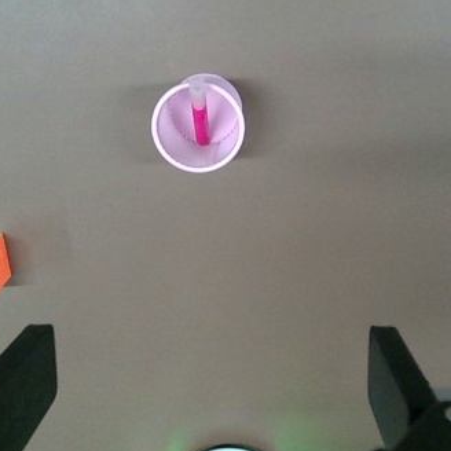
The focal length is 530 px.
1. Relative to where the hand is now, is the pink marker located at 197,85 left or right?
left
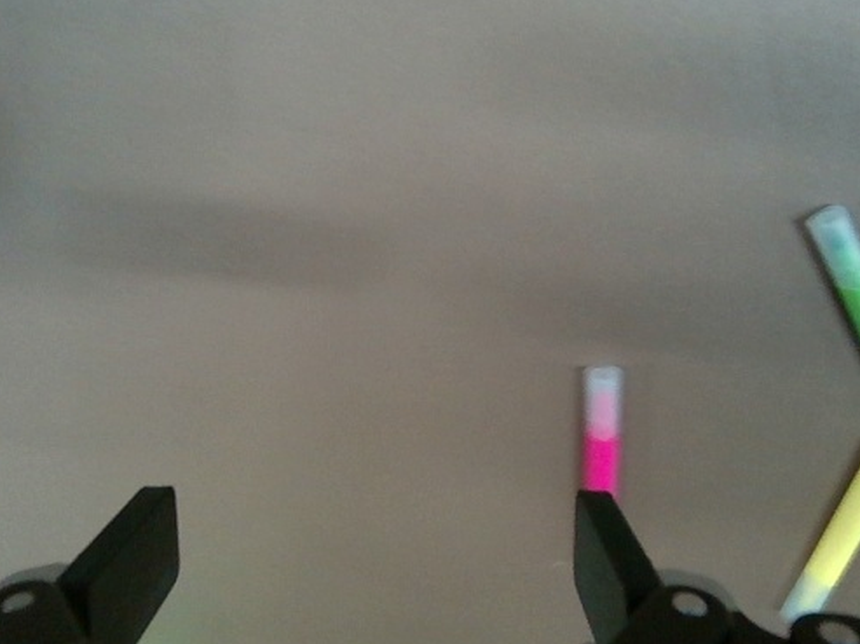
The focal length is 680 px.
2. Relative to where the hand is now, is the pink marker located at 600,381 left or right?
right
